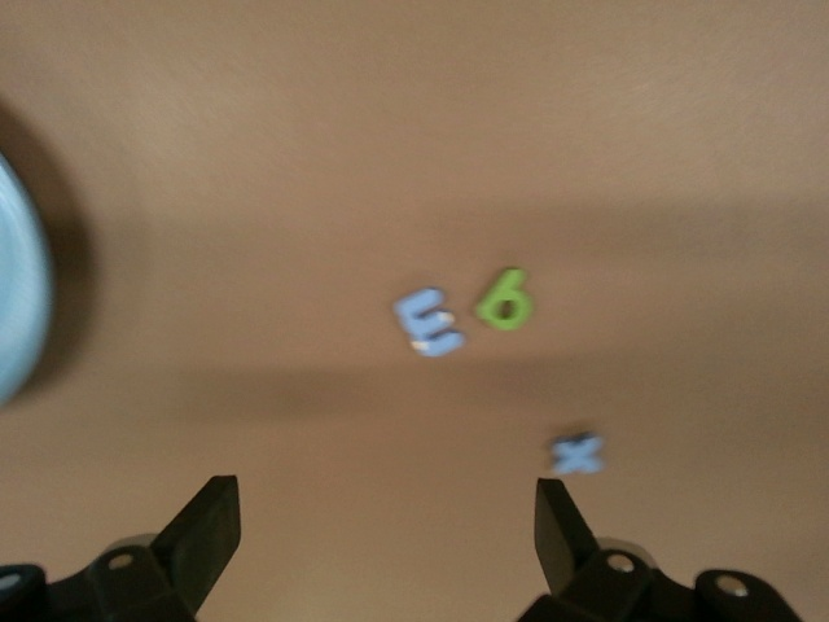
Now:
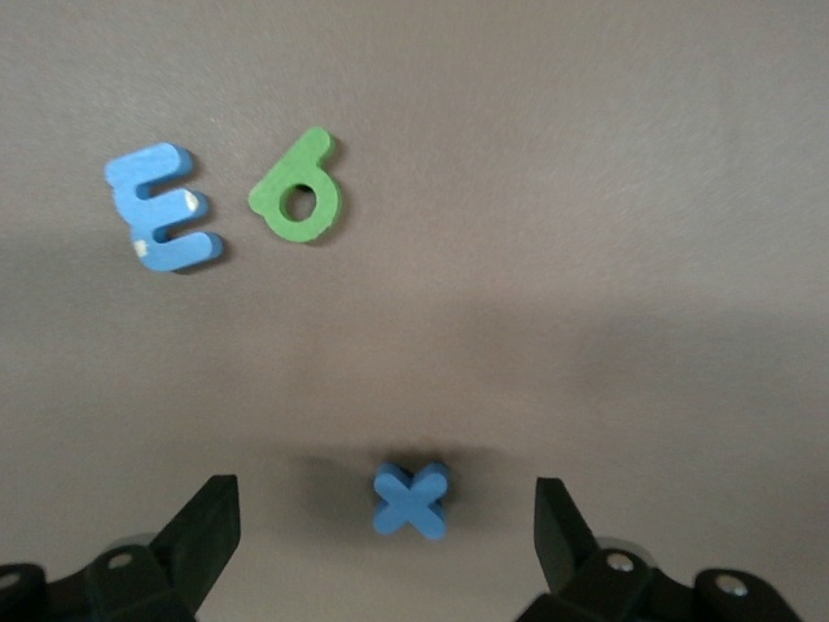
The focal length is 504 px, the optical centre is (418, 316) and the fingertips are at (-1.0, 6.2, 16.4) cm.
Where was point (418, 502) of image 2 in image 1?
[584, 454]
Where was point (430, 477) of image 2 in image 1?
[591, 441]
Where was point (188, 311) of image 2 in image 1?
[449, 374]
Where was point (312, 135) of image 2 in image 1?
[509, 274]
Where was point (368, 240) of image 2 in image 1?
[545, 321]
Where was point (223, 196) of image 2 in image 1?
[462, 310]
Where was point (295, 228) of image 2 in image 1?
[505, 323]
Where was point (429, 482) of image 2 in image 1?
[589, 444]
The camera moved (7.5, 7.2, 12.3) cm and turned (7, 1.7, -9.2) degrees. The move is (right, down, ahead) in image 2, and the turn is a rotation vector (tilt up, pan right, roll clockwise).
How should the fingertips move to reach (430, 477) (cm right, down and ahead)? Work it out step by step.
Same point in image 1: (591, 441)
Lens distortion: small
Corrected for the turn = (591, 441) rotated by (-7, -1.7, 9.2) degrees = (554, 533)
Parallax in x = 554 - 430 = 124 px
Pixels from centre = 554 - 418 = 136 px
Depth = (focal length × move right - pixels from centre × move ahead) / parallax = (504 × 7.5 - 136 × 12.3) / 124 = (3780 - 1672.8) / 124 = 2107.2 / 124 = 17.0 cm
Right of the camera = (x - centre x) × depth / focal length = (430 - 418) × 17.0 / 504 = 0.4 cm
Down from the camera = (y - centre y) × depth / focal length = (477 - 316) × 17.0 / 504 = 5.4 cm
Offset = (right, down, depth) - fingertips = (0.4, 5.4, 17.0) - (-1.0, 6.2, 16.4) = (1.4, -0.8, 0.6) cm
Between the fingers? maybe
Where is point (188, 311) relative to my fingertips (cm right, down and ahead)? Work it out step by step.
Same point in image 1: (449, 374)
Lens distortion: small
Corrected for the turn = (449, 374) rotated by (-7, -1.7, 9.2) degrees = (420, 440)
Parallax in x = 420 - 188 = 232 px
Pixels from centre = 420 - 418 = 2 px
Depth = (focal length × move right - pixels from centre × move ahead) / parallax = (504 × 7.5 - 2 × 12.3) / 232 = (3780 - 24.6) / 232 = 3755.4 / 232 = 16.2 cm
Right of the camera = (x - centre x) × depth / focal length = (188 - 418) × 16.2 / 504 = -7.4 cm
Down from the camera = (y - centre y) × depth / focal length = (311 - 316) × 16.2 / 504 = -0.2 cm
Offset = (right, down, depth) - fingertips = (-7.4, -0.2, 16.2) - (-1.0, 6.2, 16.4) = (-6.4, -6.4, -0.2) cm
Between the fingers? no
